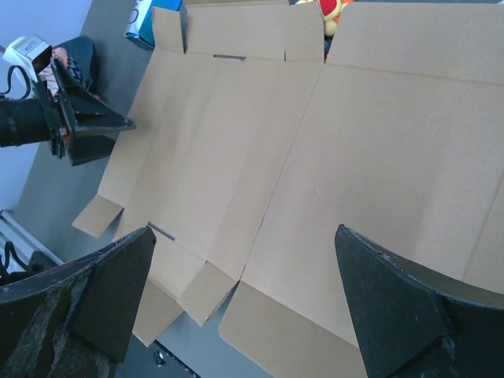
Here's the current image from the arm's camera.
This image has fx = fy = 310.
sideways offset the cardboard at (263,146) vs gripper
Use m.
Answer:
Right 0.018m
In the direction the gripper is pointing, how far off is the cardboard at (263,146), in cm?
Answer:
19.3cm
